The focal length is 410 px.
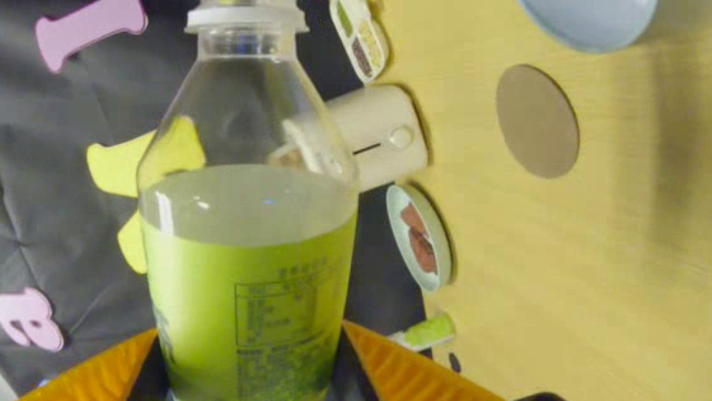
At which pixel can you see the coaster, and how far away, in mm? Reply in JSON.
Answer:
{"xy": [537, 121], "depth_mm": 340}

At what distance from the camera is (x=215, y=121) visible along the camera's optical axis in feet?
0.296

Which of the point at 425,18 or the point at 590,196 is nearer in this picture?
the point at 590,196

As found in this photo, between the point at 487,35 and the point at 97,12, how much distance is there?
2.545ft

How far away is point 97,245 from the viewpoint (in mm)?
775

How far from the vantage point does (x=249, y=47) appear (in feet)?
0.311

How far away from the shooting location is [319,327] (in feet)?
0.357

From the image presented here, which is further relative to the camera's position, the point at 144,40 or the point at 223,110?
the point at 144,40

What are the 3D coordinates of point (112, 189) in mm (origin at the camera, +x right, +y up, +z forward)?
(-507, 19, 754)

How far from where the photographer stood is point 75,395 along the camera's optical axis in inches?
3.06

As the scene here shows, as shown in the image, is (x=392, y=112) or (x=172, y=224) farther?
(x=392, y=112)

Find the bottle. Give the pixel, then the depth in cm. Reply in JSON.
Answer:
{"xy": [247, 242], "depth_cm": 8.9}

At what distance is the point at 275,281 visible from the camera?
3.68 inches

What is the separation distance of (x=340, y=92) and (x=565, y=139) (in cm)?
53.1

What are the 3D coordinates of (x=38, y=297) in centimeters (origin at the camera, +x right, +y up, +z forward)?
(-76.3, -31.0, 77.2)

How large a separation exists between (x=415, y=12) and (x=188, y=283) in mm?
499

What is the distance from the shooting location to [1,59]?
0.622 meters

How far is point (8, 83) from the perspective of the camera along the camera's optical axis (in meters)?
0.643

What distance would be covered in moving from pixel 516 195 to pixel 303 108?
1.284ft
